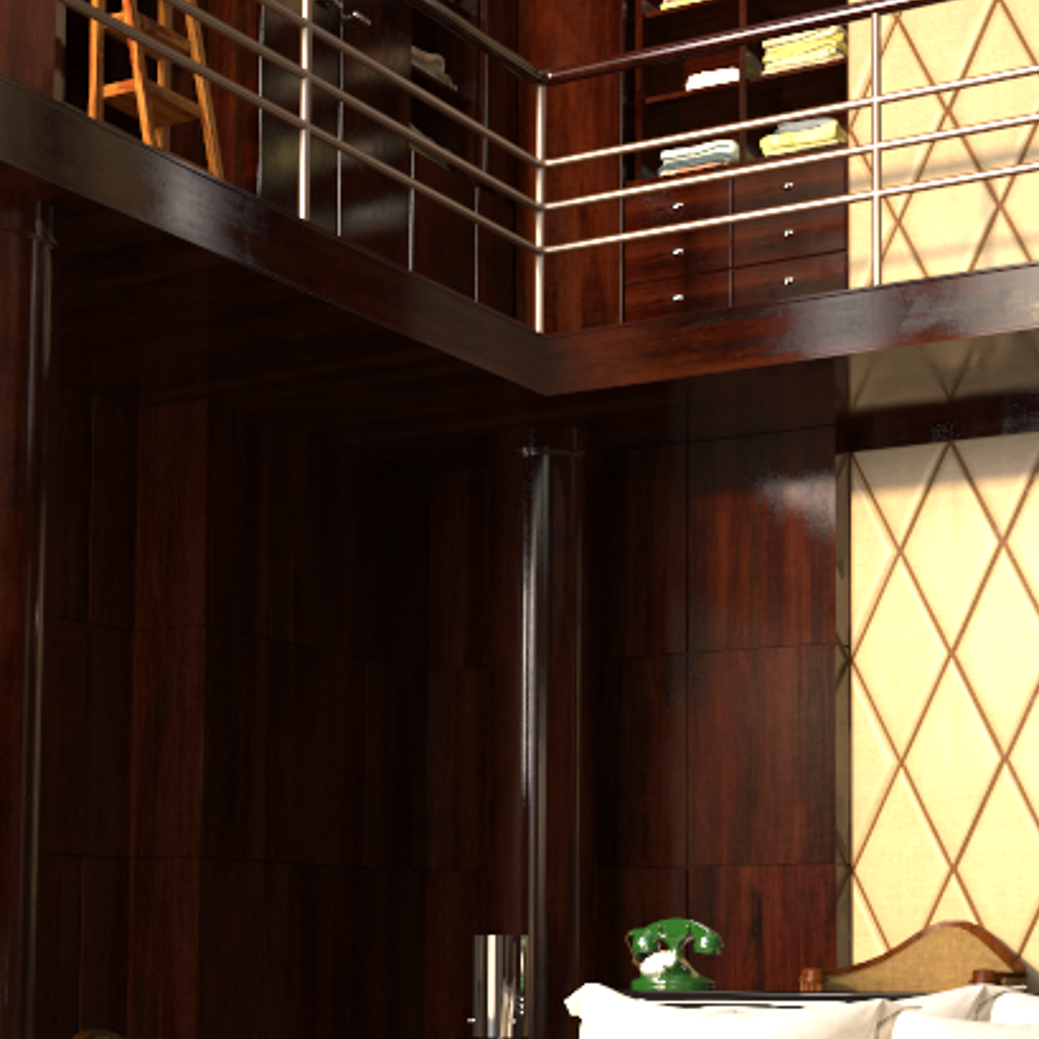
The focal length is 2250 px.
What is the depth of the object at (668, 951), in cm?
412.9
